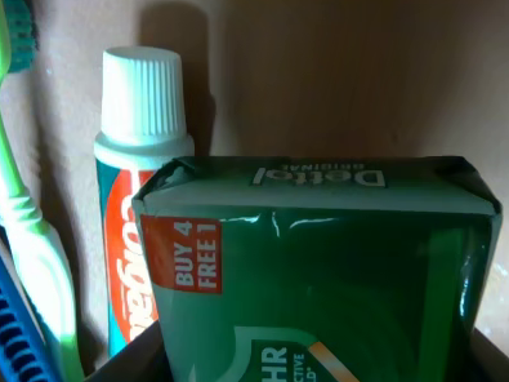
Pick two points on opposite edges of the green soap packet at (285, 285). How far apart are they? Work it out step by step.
True span ~ 4.8 cm
Opposite edges: (152, 285), (482, 285)
Span in the image = 482 - 152 = 330 px
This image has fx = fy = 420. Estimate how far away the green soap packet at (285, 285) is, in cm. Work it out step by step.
Depth = focal length * true span / span in the image = 420 * 4.8 / 330 = 6.1 cm
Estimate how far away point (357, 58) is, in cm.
10.2
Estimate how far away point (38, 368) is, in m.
0.119
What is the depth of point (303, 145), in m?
0.110
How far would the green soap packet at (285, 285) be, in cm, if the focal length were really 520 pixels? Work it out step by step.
Depth = focal length * true span / span in the image = 520 * 4.8 / 330 = 7.6 cm
